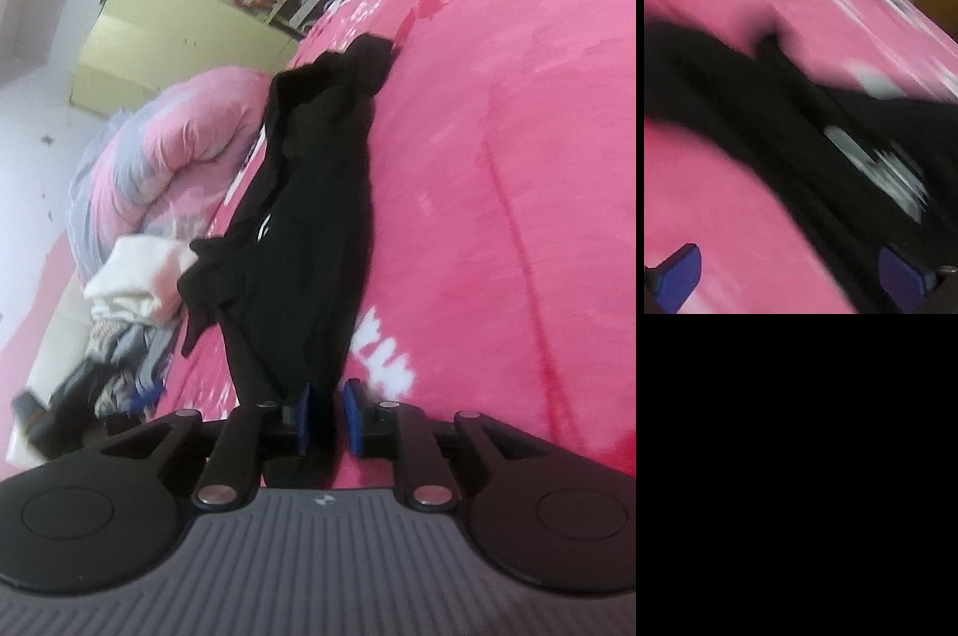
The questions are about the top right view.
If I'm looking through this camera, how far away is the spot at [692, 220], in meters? It's 0.207 meters away.
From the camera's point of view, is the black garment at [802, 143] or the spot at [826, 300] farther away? The black garment at [802, 143] lies farther out.
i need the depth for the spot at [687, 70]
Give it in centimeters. Its depth is about 27.0 centimeters.
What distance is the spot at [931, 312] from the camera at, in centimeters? About 7.5 centimeters from the camera.
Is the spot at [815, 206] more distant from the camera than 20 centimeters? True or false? true
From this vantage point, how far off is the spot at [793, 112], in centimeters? 30.8 centimeters from the camera.
